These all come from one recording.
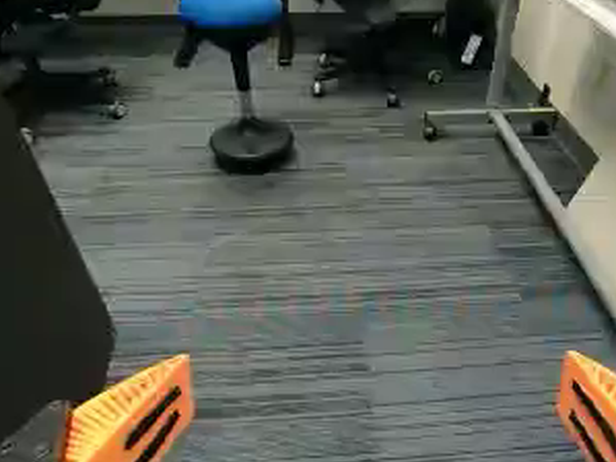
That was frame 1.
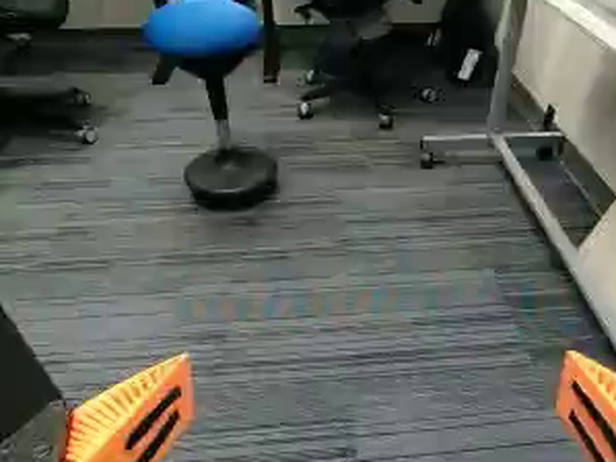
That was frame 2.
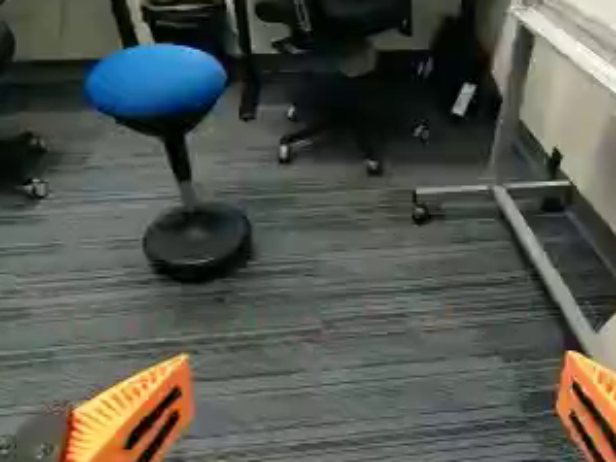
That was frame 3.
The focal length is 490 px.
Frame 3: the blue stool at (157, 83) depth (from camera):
3.8 feet.
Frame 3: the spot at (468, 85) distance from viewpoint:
7.1 feet.
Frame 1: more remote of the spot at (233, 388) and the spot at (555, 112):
The spot at (555, 112).
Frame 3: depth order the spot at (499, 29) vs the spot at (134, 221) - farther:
The spot at (499, 29).
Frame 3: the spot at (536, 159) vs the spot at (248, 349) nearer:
The spot at (248, 349).
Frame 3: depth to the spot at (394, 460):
3.3 feet.
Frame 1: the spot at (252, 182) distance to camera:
6.1 feet.
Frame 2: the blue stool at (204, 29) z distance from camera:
4.5 feet.
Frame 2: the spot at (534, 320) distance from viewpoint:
4.1 feet.
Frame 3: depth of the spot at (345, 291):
4.7 feet.
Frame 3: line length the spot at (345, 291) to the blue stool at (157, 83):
2.4 feet.
